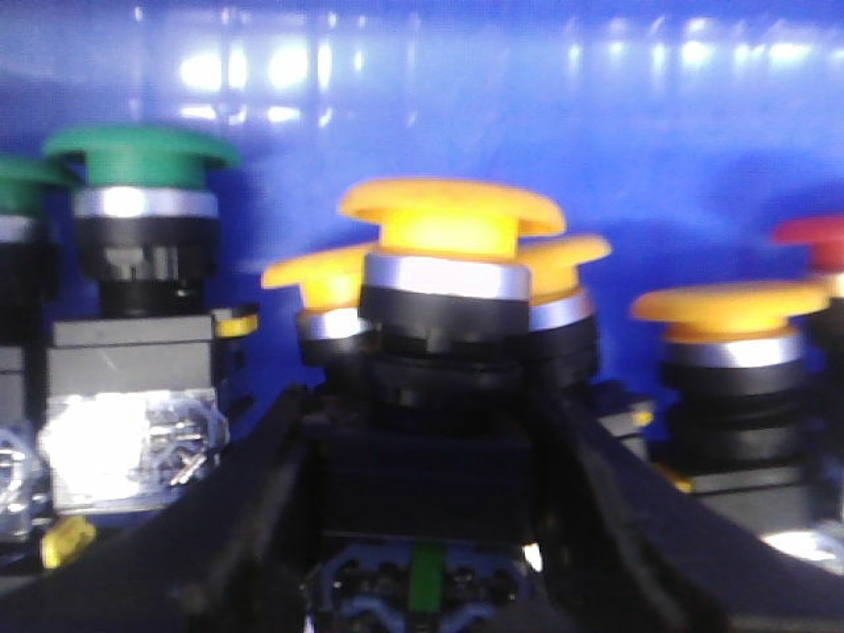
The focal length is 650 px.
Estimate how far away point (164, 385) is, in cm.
13.1
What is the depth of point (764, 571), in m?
0.065
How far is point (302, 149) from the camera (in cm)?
16.2
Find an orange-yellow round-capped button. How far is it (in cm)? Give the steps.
Pixel: (429, 216)
Opposite edges: (340, 209), (563, 226)
Apparent size = √((563 − 340)² + (226 − 209)²) = 224 px
True size ≈ 4.0 cm
Depth = focal length × true size / apparent size = 650 × 4.0 / 224 = 11.6 cm
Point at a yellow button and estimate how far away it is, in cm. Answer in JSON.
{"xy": [714, 313], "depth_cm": 13.4}
